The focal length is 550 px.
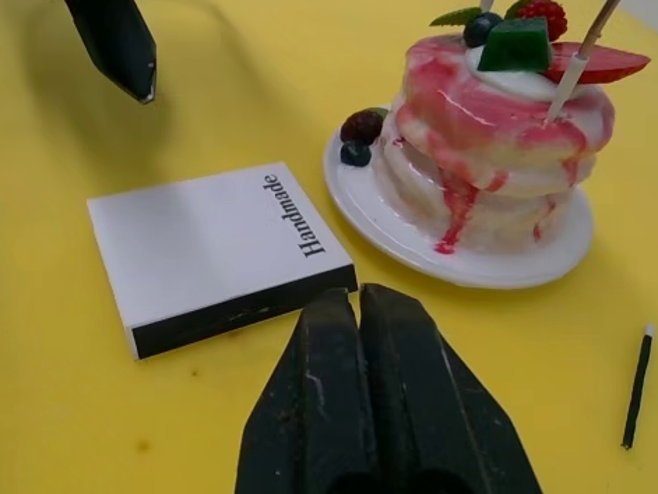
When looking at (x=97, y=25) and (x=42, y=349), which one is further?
(x=97, y=25)

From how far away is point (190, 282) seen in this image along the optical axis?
0.192 m

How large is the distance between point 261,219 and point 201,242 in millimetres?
27

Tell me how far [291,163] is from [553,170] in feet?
0.386

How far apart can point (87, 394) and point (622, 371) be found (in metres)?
0.195

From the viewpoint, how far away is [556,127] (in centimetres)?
18.5

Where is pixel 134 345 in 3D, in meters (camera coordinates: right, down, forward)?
(-0.064, 0.032, 0.176)

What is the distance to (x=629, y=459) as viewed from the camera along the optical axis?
0.188 metres

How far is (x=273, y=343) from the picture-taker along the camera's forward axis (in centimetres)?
19.2

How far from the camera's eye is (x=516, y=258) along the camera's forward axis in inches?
8.49

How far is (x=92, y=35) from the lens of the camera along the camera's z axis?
0.714 feet

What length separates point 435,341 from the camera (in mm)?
76

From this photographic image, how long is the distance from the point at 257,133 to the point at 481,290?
5.14 inches

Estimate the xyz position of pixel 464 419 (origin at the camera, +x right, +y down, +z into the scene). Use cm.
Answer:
(1.6, 2.0, 6.4)

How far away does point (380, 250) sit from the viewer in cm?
22.0

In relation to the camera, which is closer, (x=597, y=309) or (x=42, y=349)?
(x=42, y=349)

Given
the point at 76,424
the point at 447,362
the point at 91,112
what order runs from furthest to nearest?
the point at 91,112
the point at 76,424
the point at 447,362

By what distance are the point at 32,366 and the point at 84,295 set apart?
3.1cm

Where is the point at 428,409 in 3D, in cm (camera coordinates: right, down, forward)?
(1.2, 1.9, 6.5)

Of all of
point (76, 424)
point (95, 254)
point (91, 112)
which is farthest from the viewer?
point (91, 112)

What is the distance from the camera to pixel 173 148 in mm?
251

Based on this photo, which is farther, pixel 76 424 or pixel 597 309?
pixel 597 309

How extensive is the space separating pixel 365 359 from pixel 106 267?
0.462 feet
